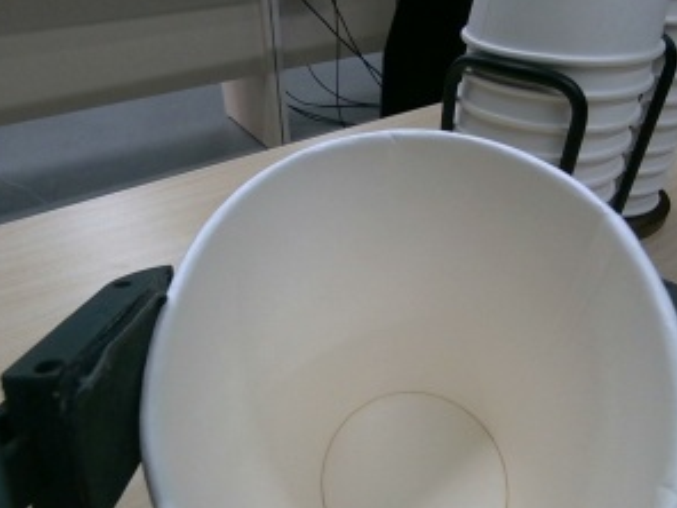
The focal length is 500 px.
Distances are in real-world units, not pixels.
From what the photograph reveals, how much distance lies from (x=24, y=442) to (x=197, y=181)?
0.366 metres

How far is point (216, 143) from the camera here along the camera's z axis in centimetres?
199.4

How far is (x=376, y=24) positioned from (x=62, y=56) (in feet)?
3.504

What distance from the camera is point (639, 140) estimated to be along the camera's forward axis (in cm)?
28.2

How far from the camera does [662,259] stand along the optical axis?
1.005 ft

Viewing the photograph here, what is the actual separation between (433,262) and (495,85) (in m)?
0.135

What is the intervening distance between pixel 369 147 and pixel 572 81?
0.141 metres

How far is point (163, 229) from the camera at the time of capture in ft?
1.151

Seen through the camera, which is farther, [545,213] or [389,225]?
[389,225]

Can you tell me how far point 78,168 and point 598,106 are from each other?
77.62 inches

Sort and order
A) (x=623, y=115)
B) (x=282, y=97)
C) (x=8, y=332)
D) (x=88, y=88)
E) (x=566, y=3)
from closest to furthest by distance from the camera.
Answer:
(x=566, y=3), (x=623, y=115), (x=8, y=332), (x=88, y=88), (x=282, y=97)

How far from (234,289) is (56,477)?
41 mm

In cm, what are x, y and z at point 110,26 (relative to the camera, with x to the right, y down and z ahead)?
(-67.0, -67.0, 145.9)

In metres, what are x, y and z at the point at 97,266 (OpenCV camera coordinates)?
(-0.154, 0.008, 0.318)

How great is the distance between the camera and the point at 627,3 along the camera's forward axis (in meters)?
0.191

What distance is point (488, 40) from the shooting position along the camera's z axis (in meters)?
0.219

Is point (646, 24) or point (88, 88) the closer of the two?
point (646, 24)

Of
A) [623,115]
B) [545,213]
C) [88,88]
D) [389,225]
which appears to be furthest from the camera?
[88,88]

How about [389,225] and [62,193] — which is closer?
[389,225]

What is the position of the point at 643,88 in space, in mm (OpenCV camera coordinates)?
(133, -72, 214)

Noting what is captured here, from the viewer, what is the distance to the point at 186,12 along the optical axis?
1.538 meters

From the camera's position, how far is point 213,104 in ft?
7.492

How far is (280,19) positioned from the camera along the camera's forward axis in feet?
5.513
